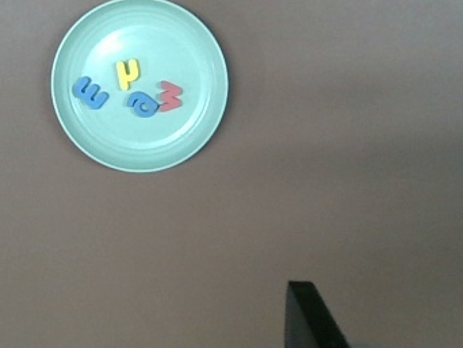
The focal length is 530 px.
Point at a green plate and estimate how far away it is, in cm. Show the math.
Location: (140, 84)
Endpoints: (50, 84), (228, 84)
Span in the image = 228 - 50 = 178 px
Actual span ≈ 20.1 cm
Distance = focal length × actual span / span in the image = 530 × 20.1 / 178 = 59.8 cm
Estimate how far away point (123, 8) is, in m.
0.594
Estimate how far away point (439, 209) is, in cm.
63.9
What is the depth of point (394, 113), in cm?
62.2
